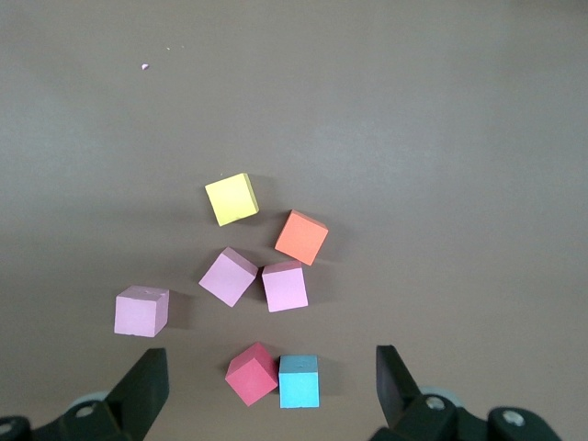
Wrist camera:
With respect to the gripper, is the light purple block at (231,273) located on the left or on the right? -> The light purple block at (231,273)? left.
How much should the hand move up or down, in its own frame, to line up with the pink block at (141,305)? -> The up/down move of the end effector in its own frame that lines it up with the pink block at (141,305) is 108 mm down.
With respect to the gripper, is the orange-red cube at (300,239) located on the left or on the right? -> The orange-red cube at (300,239)? right.
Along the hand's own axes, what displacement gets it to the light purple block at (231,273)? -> It's 81 mm left, 59 mm down and 361 mm forward.
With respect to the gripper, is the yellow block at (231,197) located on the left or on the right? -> The yellow block at (231,197)? left.
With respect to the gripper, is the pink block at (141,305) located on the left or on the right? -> The pink block at (141,305)? left.
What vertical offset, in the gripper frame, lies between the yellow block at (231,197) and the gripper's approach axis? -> Estimate: 55 mm up.
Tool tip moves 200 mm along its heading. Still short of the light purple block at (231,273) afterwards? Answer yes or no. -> Yes.
